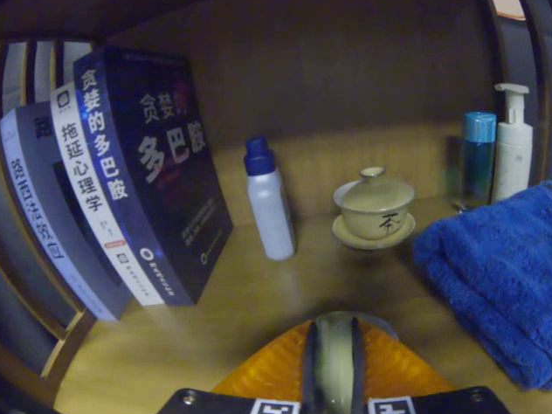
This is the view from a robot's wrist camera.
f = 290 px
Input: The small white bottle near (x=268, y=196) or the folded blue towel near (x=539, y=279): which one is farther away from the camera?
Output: The small white bottle.
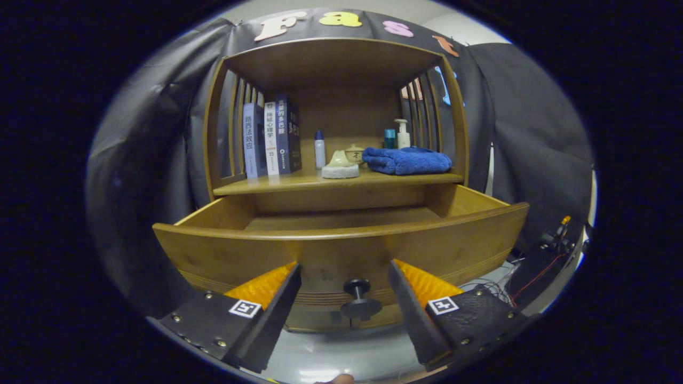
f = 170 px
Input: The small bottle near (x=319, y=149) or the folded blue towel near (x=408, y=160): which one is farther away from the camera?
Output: The small bottle.
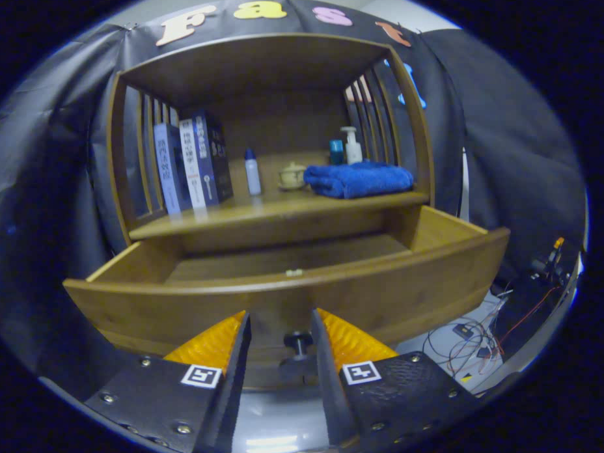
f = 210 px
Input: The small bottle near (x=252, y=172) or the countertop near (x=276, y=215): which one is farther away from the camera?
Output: The small bottle.
